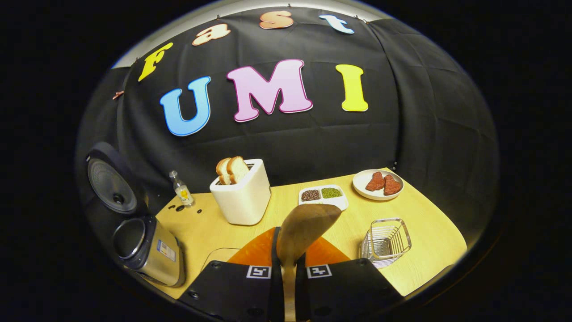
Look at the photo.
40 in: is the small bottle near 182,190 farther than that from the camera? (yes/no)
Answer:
no
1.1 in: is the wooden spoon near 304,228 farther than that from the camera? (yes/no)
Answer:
yes
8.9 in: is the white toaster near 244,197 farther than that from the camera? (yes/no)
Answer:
yes
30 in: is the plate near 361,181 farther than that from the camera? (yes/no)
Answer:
no
